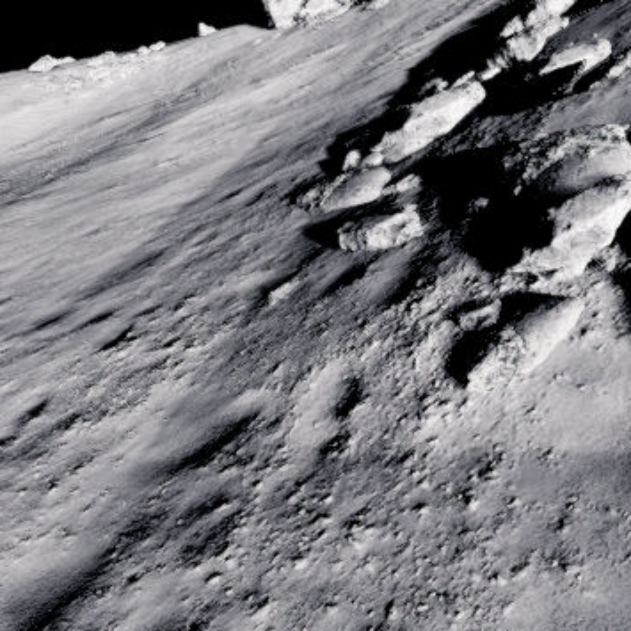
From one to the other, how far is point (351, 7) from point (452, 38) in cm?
1211

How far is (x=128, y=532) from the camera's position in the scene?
4.94 m

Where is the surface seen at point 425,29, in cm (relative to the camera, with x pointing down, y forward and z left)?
(-885, 1723, -346)

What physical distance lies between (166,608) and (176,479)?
1361 millimetres

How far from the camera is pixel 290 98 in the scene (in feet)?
59.1

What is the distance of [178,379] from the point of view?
22.0ft

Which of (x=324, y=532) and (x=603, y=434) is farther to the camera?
(x=324, y=532)

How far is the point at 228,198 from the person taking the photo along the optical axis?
11681 mm

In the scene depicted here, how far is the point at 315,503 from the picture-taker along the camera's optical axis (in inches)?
171

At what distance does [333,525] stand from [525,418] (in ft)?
5.27

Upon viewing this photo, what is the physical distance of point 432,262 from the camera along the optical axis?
5.94 meters

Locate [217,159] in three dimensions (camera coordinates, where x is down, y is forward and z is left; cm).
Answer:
(-406, 1508, 245)

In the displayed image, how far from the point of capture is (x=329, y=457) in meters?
4.71

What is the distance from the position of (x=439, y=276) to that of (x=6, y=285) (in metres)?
9.39

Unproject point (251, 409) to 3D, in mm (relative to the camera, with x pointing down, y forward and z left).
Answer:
(895, 5542, 582)

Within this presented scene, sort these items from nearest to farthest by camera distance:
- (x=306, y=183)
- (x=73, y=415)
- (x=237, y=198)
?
1. (x=73, y=415)
2. (x=306, y=183)
3. (x=237, y=198)

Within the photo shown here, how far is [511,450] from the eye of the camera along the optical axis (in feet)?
13.1

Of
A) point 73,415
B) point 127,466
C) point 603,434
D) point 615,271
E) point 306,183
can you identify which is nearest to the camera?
point 603,434

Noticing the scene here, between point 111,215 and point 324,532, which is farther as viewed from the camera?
point 111,215

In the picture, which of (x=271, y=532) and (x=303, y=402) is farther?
(x=303, y=402)

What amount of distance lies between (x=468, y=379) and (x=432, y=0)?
1889 cm

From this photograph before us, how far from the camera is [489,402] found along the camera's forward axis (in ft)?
14.2

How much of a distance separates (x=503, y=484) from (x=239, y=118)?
1656cm
